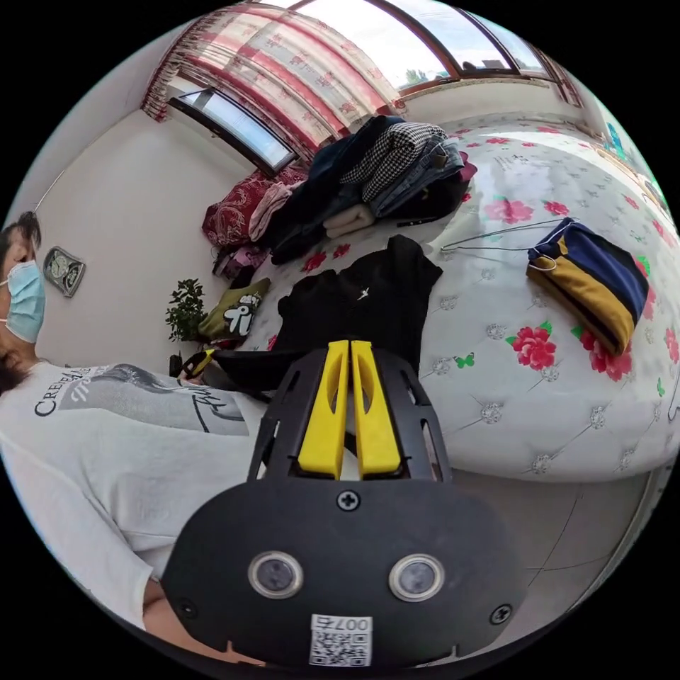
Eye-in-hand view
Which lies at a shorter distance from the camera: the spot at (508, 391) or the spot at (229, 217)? The spot at (508, 391) is closest.
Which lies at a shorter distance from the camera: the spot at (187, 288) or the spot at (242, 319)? The spot at (242, 319) is closest.
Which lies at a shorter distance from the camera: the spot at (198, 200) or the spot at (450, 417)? The spot at (450, 417) is closest.
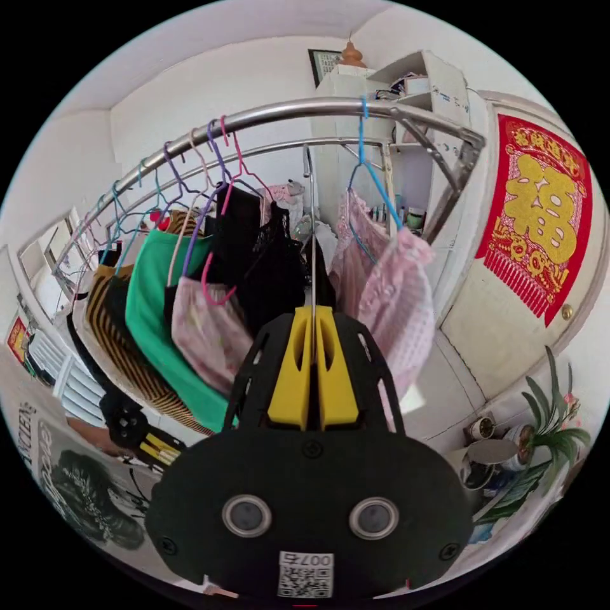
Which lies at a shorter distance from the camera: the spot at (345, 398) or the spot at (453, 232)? The spot at (345, 398) is closest.
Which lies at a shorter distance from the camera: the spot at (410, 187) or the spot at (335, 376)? The spot at (335, 376) is closest.
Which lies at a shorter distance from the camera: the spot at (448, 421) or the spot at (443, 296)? The spot at (448, 421) is closest.
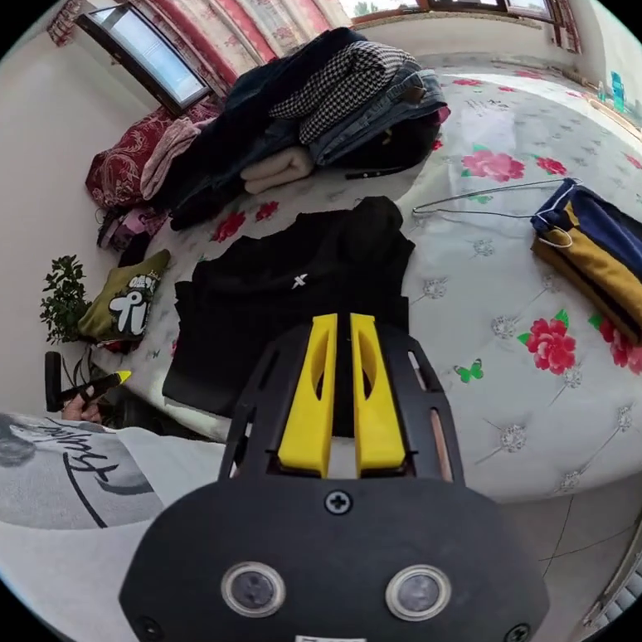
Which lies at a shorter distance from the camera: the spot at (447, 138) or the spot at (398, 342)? The spot at (398, 342) is closest.
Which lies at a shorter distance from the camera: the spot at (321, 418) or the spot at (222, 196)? The spot at (321, 418) is closest.
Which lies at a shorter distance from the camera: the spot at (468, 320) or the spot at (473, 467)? The spot at (473, 467) is closest.
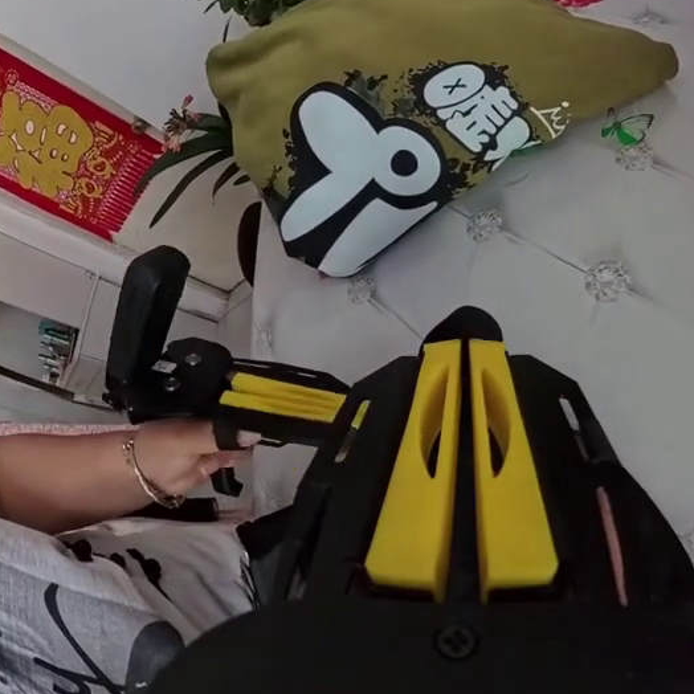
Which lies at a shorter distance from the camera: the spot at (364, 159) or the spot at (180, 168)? The spot at (364, 159) is closest.
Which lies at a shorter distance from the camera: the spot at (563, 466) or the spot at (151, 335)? The spot at (563, 466) is closest.
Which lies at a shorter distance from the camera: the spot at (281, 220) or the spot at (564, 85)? The spot at (564, 85) is closest.
